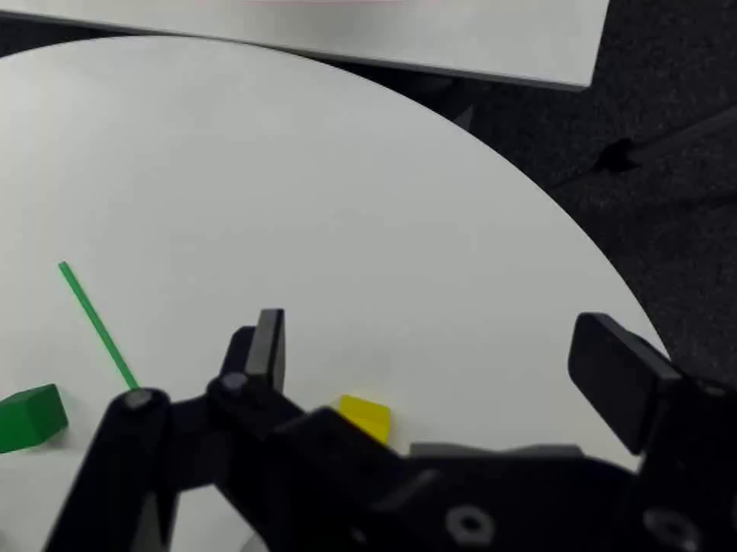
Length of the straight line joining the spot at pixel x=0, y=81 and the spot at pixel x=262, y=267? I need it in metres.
Looks like 0.327 m.
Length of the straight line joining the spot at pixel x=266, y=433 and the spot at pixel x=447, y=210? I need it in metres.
Looks like 0.445 m.
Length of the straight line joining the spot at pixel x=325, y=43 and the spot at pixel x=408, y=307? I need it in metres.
Looks like 0.284 m.
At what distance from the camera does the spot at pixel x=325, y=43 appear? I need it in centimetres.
Somewhere near 53.8 cm.
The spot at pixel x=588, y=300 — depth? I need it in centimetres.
53.2 cm, roughly.
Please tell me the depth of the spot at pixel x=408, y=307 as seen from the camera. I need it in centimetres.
I'd say 53.4 cm.
